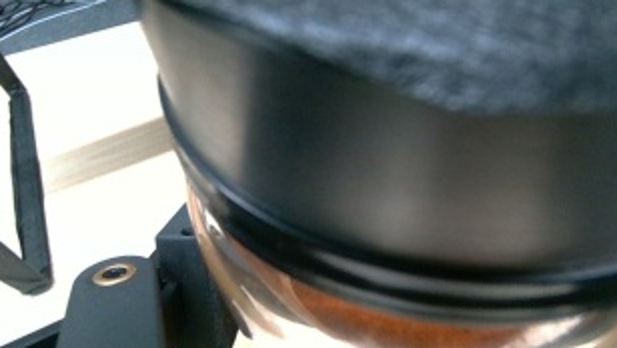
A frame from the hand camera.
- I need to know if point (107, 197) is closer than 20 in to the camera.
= Yes
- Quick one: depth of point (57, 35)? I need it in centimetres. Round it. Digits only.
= 172
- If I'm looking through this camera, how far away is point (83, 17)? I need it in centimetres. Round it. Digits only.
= 181
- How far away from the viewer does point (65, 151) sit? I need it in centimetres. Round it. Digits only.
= 32
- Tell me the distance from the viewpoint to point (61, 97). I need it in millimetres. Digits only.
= 360
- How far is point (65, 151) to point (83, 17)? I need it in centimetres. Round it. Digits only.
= 176
